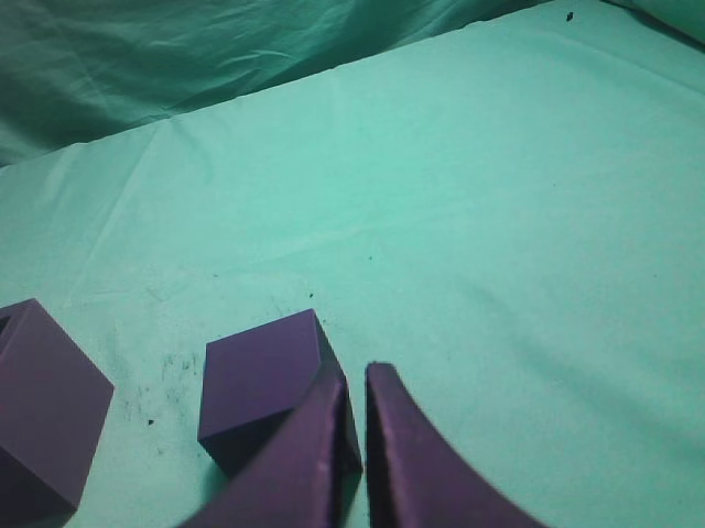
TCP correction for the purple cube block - Left 3.4 centimetres, then down 7.0 centimetres
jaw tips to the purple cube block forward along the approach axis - 8.1 centimetres
